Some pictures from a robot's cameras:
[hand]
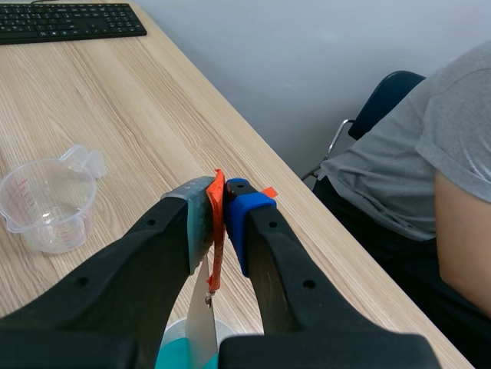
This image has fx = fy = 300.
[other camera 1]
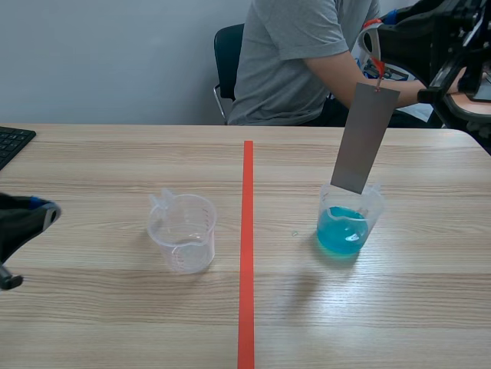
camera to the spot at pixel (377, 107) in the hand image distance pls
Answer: 80.2 centimeters.
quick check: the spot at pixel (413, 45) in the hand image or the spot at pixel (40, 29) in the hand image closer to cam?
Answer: The spot at pixel (40, 29) in the hand image.
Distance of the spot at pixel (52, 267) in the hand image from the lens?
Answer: 35.6 centimeters.
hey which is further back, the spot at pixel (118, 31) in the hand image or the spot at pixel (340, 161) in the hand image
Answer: The spot at pixel (340, 161) in the hand image.
